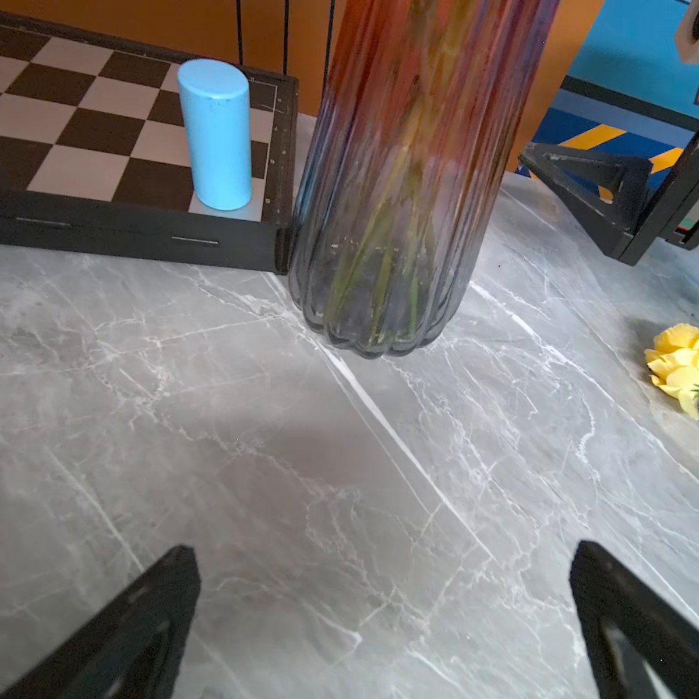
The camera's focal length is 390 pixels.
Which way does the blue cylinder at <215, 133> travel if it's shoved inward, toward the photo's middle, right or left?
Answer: Right
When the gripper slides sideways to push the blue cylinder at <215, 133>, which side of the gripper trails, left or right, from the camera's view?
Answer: Right
